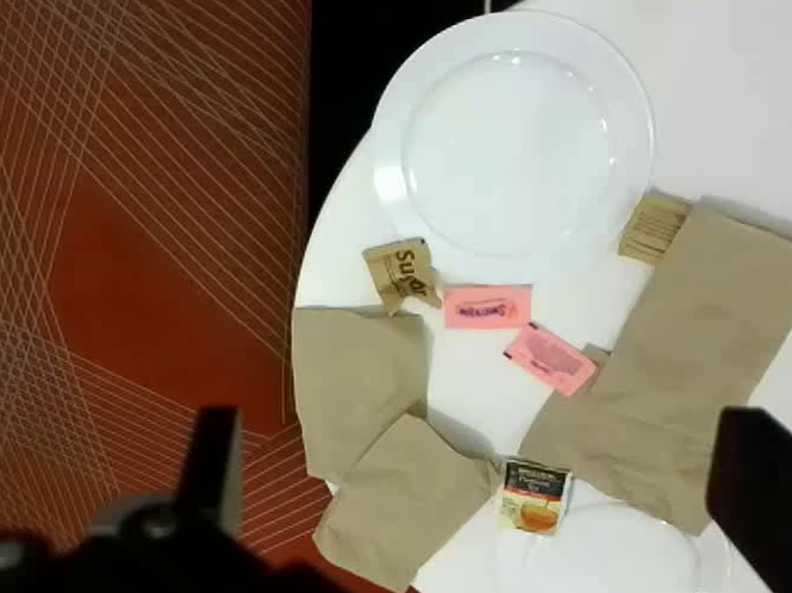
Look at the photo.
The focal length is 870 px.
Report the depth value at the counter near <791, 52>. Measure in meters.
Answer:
About 0.535 meters
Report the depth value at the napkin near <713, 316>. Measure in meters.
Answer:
About 0.614 meters
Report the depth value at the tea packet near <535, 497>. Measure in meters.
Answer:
About 0.700 meters
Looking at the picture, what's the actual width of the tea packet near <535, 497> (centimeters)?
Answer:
About 5.1 centimeters
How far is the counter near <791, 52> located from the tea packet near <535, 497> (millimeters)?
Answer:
About 362 millimeters
